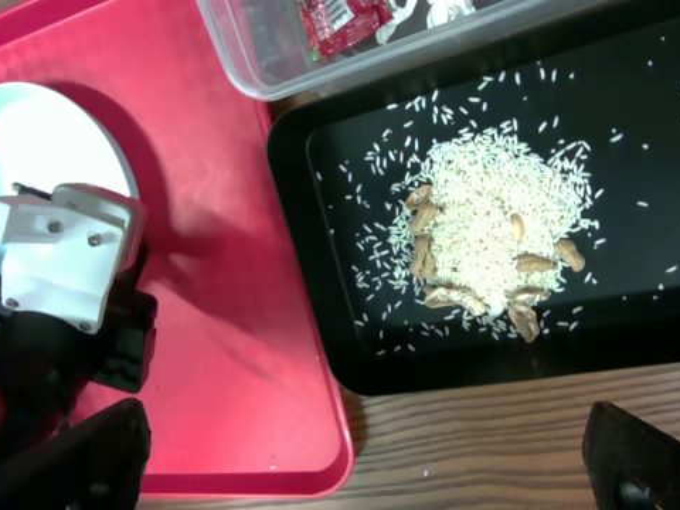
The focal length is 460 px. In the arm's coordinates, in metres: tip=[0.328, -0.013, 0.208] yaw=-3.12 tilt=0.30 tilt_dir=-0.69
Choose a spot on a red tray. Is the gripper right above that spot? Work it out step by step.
Red tray: pixel (242, 398)
Spot straight below the gripper: (442, 234)
Offset right in the picture ≈ -0.155 m
Offset up in the picture ≈ -0.147 m
Picture right, in the arm's axes = (cos(yaw), sin(yaw)) = (cos(-3.12), sin(-3.12)) = (-1.000, -0.022)
Picture up, in the arm's axes = (-sin(yaw), cos(yaw)) = (0.022, -1.000)
Move = offset right · picture right + offset up · picture up = -0.155 · (-1.000, -0.022) + (-0.147) · (0.022, -1.000) = (0.152, 0.150) m
Goal = tip + move = (0.328, -0.013) + (0.152, 0.150) = (0.480, 0.137) m
Distance to move = √(0.152² + 0.150²) = 0.214 m
Lined up (within 0.02 m)? 0.214 ≥ 0.02, so no
